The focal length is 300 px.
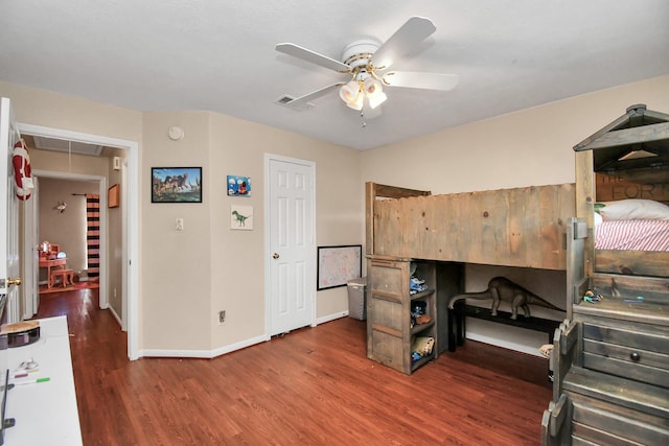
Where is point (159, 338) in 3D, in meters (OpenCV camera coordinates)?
(-1.71, 1.13, 2.94)

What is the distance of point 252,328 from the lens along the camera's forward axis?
3.25m

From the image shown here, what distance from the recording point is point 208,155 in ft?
9.64

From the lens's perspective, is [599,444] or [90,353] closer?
[599,444]

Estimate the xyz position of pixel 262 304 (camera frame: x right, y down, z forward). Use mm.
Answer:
(-799, 909, 3352)

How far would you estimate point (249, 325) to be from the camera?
3229 mm

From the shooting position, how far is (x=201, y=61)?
202cm

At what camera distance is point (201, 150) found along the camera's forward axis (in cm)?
295

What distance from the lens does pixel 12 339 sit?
1521mm

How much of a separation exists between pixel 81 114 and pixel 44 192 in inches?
237

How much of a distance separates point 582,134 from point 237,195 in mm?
3244

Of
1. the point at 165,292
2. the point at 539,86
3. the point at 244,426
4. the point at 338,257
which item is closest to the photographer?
the point at 244,426

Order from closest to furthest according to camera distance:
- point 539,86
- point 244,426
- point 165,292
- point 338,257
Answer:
1. point 244,426
2. point 539,86
3. point 165,292
4. point 338,257

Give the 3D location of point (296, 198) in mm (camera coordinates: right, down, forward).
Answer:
(-472, -298, 3721)

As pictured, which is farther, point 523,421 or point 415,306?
point 415,306

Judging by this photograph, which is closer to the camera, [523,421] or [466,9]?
[466,9]

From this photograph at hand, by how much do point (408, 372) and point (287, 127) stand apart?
2.79m

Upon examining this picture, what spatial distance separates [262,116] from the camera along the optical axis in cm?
308

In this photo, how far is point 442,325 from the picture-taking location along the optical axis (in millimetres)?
3057

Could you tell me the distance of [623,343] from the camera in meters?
1.41

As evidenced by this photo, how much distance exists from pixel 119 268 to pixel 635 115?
16.8ft

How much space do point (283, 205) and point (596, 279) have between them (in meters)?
2.87

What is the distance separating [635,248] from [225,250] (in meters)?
3.14
